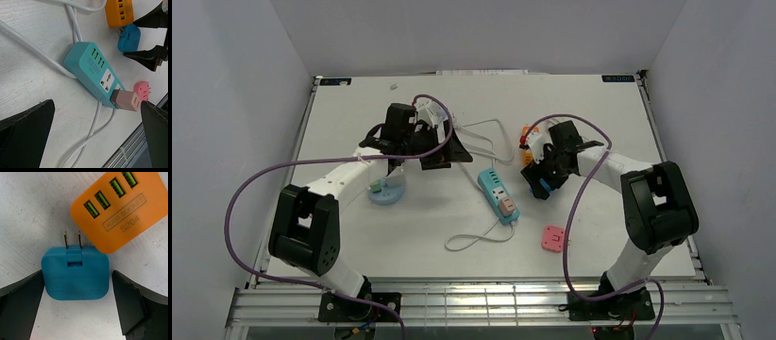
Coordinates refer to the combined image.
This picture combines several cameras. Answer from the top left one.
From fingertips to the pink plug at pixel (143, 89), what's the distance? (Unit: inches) 12.0 inches
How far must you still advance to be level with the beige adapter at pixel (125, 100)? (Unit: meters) 0.079 meters
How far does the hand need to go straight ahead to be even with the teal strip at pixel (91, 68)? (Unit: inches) 3.9 inches
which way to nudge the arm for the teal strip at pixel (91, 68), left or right left
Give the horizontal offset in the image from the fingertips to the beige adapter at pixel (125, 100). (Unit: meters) 0.047 meters right
